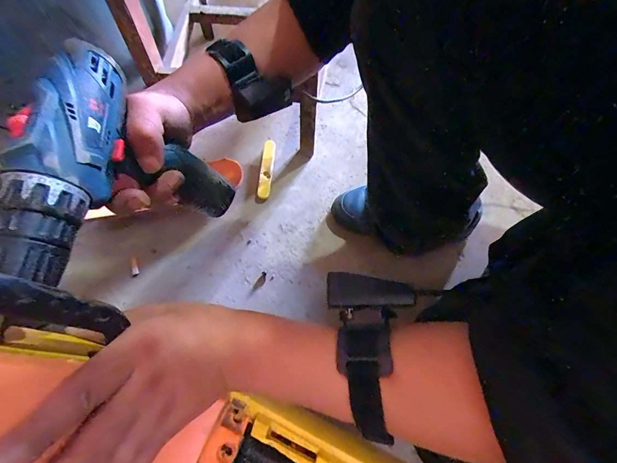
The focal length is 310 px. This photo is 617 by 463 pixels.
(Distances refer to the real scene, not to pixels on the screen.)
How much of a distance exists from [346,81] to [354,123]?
118 mm

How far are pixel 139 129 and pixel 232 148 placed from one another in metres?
0.474

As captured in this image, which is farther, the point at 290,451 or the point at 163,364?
the point at 290,451

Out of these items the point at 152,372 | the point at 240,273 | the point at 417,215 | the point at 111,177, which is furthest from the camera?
the point at 240,273

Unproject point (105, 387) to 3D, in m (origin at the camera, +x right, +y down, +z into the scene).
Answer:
(-0.113, 0.087, 0.172)

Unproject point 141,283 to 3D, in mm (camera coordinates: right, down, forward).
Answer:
(-309, 96, 570)

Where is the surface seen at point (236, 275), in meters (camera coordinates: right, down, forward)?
(-0.137, 0.083, 0.585)

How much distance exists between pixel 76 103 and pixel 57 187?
5.7cm

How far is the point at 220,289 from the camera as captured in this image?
1.876ft

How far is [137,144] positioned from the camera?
23.3 cm

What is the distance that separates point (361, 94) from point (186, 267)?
0.581 meters

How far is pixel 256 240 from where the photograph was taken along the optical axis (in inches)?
24.27

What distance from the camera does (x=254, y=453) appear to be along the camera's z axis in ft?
0.882

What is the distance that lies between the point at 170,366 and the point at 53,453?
63 millimetres

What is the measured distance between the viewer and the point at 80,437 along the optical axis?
16.0 centimetres

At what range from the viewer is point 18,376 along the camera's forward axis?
0.150 m

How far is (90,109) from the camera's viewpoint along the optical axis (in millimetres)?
204

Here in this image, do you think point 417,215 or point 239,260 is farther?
point 239,260

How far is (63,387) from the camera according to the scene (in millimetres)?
159

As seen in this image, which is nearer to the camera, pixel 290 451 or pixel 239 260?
pixel 290 451

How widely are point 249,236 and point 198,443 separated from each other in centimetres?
41.4

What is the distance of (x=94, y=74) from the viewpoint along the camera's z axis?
0.693 feet

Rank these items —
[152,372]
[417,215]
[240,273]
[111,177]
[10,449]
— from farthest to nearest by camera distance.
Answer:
1. [240,273]
2. [417,215]
3. [111,177]
4. [152,372]
5. [10,449]
